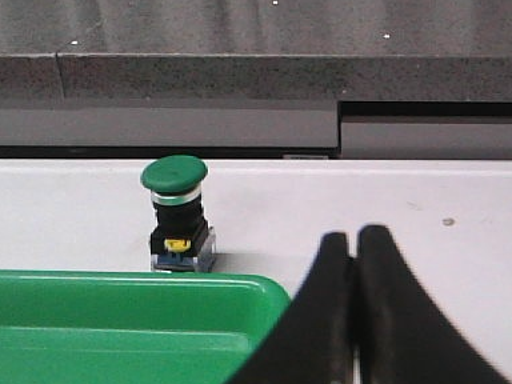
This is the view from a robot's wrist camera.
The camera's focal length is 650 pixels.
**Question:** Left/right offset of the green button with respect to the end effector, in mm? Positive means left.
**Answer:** 108

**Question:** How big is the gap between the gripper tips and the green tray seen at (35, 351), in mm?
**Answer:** 320

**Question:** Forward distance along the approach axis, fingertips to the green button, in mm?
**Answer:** 252

